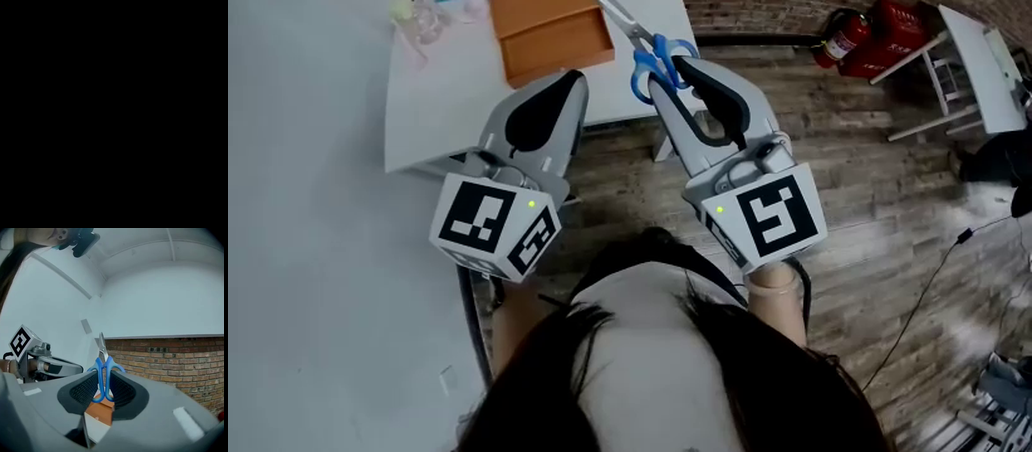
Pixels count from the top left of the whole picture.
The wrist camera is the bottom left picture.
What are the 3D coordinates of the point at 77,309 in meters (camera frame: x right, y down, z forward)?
(-0.524, -0.480, 0.876)

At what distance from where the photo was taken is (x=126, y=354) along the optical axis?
812 mm

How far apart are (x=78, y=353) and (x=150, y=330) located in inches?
37.56

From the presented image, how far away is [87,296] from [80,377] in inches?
52.55

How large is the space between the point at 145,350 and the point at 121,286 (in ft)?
3.837

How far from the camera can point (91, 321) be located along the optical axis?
92.5 centimetres

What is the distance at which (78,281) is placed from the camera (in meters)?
0.787

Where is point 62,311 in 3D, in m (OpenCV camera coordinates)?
(-0.655, -0.390, 0.689)

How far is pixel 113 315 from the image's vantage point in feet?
2.929

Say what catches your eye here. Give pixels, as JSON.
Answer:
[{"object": "box", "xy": [100, 414]}, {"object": "scissors", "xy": [104, 372]}]

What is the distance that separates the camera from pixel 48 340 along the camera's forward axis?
56.2 centimetres

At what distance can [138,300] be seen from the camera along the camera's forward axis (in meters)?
0.753

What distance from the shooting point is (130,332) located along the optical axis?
705 mm

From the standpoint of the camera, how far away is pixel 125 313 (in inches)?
31.52

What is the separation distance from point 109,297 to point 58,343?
43.37 inches

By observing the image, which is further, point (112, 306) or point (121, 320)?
point (112, 306)

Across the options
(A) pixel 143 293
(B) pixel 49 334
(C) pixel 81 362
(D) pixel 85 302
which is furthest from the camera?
(D) pixel 85 302

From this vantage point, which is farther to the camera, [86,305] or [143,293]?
[86,305]
